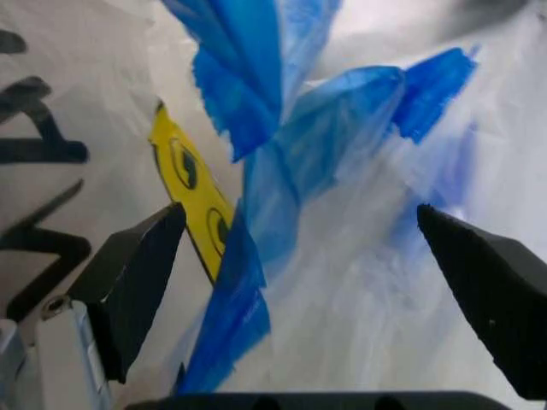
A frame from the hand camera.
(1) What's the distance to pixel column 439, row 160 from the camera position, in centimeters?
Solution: 21.3 cm.
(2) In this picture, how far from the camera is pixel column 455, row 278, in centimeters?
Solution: 9.7 cm.
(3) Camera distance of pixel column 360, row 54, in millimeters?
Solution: 221 mm.
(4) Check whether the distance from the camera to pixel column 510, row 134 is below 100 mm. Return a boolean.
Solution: False
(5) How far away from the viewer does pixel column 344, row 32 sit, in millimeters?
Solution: 229 mm.
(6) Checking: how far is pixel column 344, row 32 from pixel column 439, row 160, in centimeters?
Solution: 10.8 cm.
